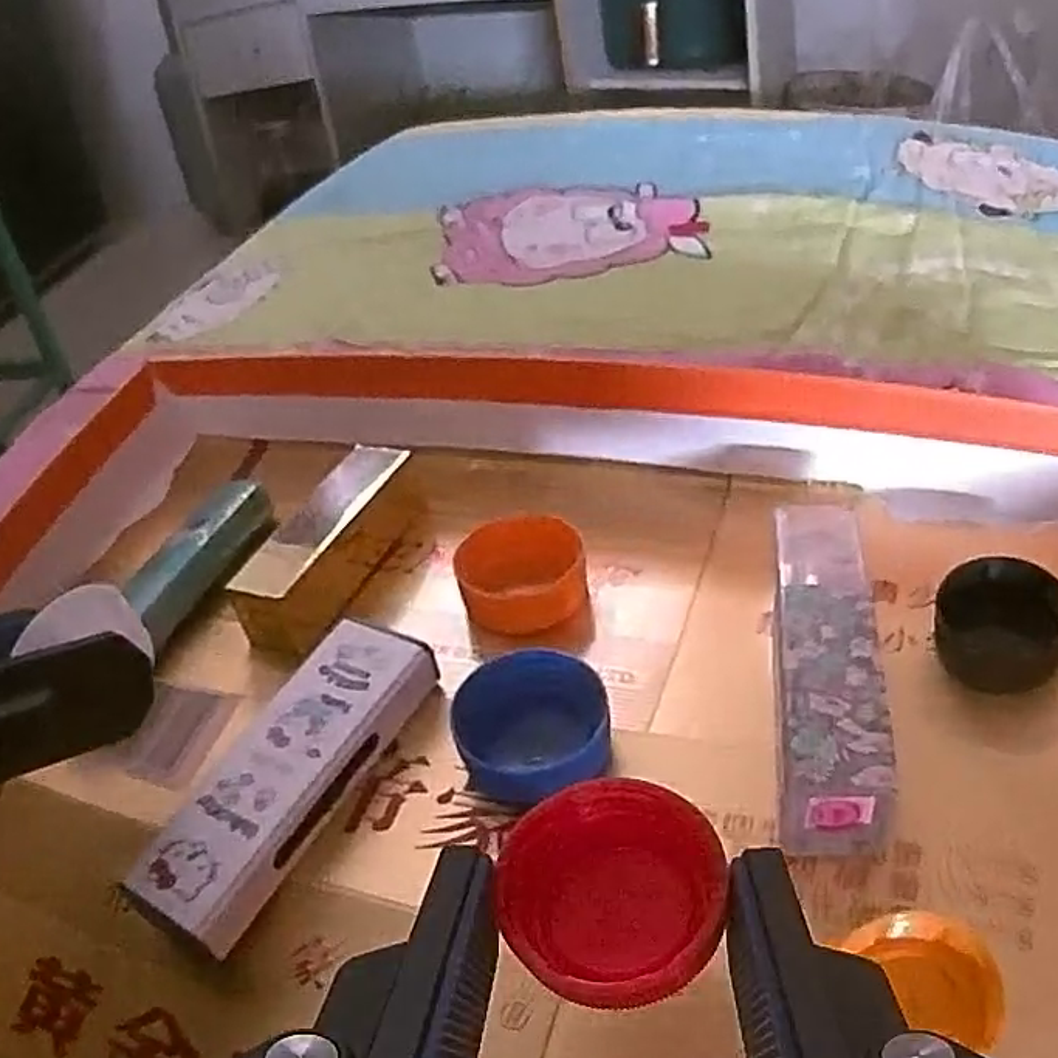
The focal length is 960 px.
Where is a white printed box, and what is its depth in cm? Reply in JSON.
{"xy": [290, 792], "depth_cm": 17.1}
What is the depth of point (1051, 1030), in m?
0.139
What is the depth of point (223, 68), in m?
1.558
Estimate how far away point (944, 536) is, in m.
0.219
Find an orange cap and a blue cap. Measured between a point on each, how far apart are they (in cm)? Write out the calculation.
Orange cap: at (522, 570), depth ≈ 22.0 cm
Blue cap: at (530, 722), depth ≈ 18.5 cm
Gap in the image plane ≈ 3.2 cm
Depth gap = 22.0 − 18.5 = 3.5 cm
Distance = √(gap in the image plane² + depth gap²) = √(3.2² + 3.5²) = 4.7 cm
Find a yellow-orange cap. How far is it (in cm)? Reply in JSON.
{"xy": [933, 970], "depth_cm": 13.9}
